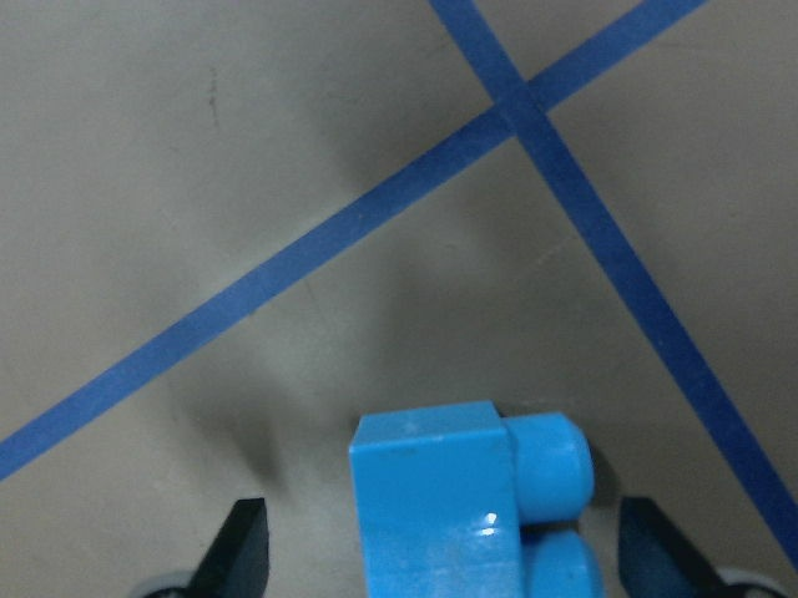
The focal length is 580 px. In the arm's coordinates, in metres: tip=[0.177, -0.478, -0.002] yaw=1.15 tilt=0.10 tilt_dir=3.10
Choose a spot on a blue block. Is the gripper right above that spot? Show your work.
Blue block: at (450, 479)
Going straight down, the gripper lands at: (447, 508)
Gap right in the picture ~ 0.000 m
Gap up in the picture ~ 0.017 m
Picture right, in the arm's axes = (cos(yaw), sin(yaw)) = (cos(1.15), sin(1.15)) = (0.408, 0.913)
Picture up, in the arm's axes = (-sin(yaw), cos(yaw)) = (-0.913, 0.408)
Move = gap right * picture right + gap up * picture up = 0.000 * (0.408, 0.913) + 0.017 * (-0.913, 0.408) = (-0.016, 0.007) m
Goal = tip + move = (0.177, -0.478) + (-0.016, 0.007) = (0.161, -0.471) m
Distance to move = sqrt((-0.016)**2 + 0.007**2) = 0.017 m
Lined up (within 0.02 m)? 0.017 < 0.02, so yes
